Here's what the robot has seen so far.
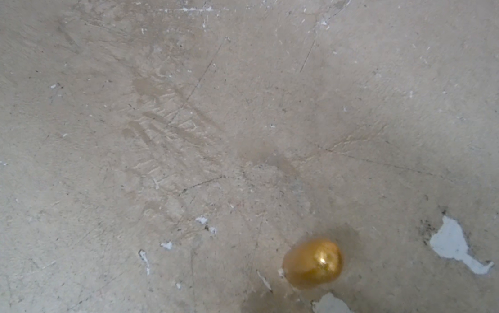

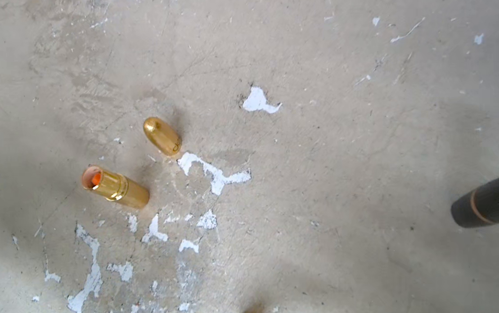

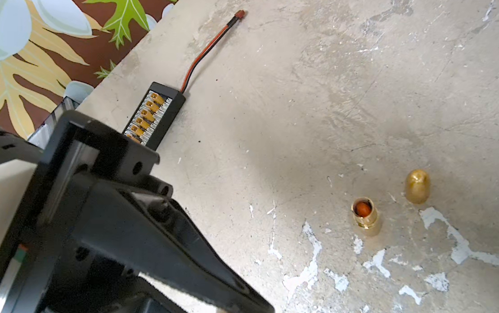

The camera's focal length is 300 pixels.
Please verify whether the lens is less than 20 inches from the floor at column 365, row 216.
Yes.
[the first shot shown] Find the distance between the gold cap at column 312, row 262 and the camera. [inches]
4.5
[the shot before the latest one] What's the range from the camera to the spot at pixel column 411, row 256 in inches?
7.7
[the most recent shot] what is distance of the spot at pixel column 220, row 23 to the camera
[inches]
19.4
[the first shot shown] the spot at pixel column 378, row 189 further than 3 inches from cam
Yes.
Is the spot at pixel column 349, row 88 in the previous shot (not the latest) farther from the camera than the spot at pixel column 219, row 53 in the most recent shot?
No.
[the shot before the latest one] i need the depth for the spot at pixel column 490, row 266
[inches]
7.4
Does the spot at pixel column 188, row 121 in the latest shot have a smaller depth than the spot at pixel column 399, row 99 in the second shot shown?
No.
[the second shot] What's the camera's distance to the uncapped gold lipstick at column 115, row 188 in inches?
7.9
